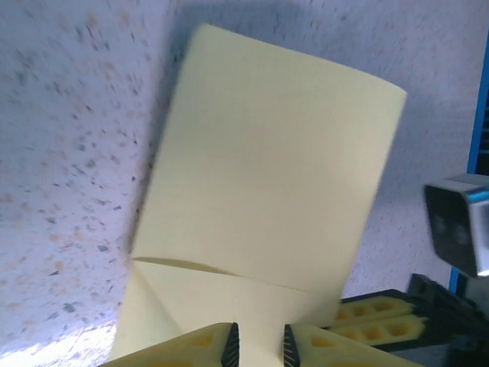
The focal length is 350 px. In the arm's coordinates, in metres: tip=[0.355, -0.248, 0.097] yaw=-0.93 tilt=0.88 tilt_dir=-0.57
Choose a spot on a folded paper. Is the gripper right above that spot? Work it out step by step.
Folded paper: pixel (270, 177)
Where the gripper would land: (114, 265)
Gap right in the image: about 0.053 m
Gap up in the image: about 0.036 m
Image right, in the arm's axes = (cos(yaw), sin(yaw)) = (cos(-0.93), sin(-0.93)) = (0.598, -0.802)
Image up, in the arm's axes = (-sin(yaw), cos(yaw)) = (0.802, 0.598)
Move = gap right * image right + gap up * image up = 0.053 * (0.598, -0.802) + 0.036 * (0.802, 0.598) = (0.061, -0.021) m
Goal = tip + move = (0.355, -0.248) + (0.061, -0.021) = (0.416, -0.269) m
Distance to move = sqrt(0.061^2 + (-0.021)^2) = 0.065 m
Lined up (within 0.02 m)? 0.065 >= 0.02, so no
